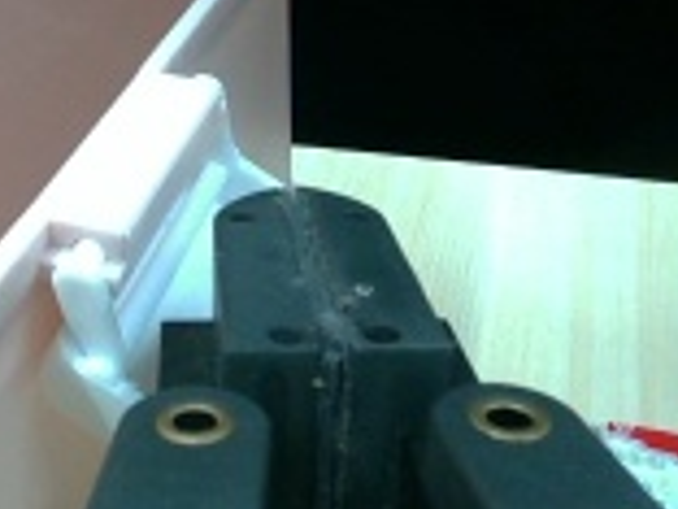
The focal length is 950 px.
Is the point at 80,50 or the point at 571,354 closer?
the point at 80,50

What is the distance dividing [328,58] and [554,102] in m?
0.184

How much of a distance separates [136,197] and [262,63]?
90 millimetres

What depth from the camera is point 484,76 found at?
77.0cm

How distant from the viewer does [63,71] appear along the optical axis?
0.734 feet

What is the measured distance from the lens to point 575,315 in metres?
0.276

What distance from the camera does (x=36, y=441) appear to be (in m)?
0.084

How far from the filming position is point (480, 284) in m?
0.286

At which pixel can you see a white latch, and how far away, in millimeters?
(136, 250), 82 millimeters

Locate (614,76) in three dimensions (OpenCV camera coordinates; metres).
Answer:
(0.209, -0.138, 0.751)

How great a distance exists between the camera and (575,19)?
28.62 inches

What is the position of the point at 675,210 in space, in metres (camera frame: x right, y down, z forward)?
(0.105, -0.014, 0.315)

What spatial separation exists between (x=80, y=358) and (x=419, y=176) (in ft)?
0.843

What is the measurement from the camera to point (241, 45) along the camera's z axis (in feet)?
0.483

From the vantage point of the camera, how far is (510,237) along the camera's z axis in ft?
1.001

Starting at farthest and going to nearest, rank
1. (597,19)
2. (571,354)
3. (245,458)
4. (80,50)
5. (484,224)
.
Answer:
1. (597,19)
2. (484,224)
3. (571,354)
4. (80,50)
5. (245,458)

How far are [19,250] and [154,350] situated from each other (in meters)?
0.017

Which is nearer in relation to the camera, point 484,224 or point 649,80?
point 484,224
